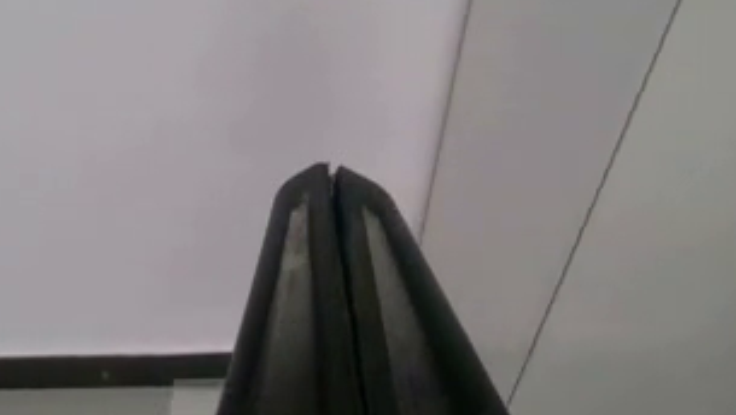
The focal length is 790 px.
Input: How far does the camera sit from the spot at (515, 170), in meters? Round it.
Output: Roughly 0.52 m from the viewpoint.
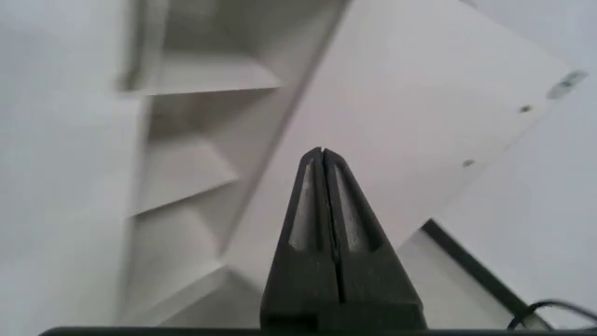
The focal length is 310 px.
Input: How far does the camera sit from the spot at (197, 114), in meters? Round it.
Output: Roughly 0.38 m from the viewpoint.
